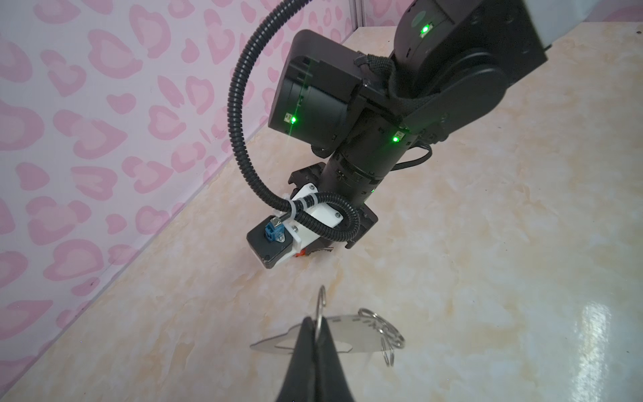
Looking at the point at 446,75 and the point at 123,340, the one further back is the point at 123,340.
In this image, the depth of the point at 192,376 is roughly 0.285 metres.
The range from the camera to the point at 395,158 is 0.200 metres.
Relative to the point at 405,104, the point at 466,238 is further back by 0.133 metres.
